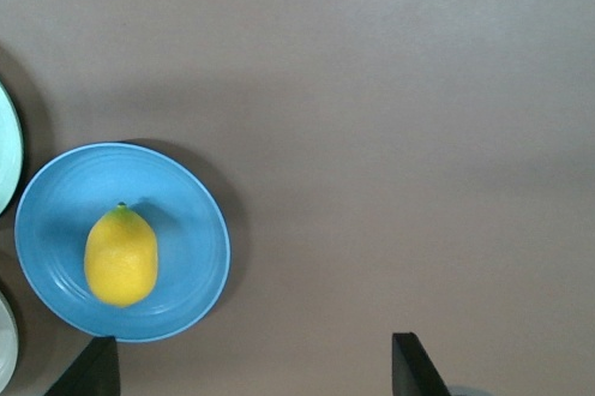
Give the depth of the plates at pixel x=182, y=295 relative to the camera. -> approximately 43.8 centimetres
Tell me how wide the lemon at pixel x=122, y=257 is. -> approximately 5.8 centimetres
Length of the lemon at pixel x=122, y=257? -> approximately 8.8 centimetres
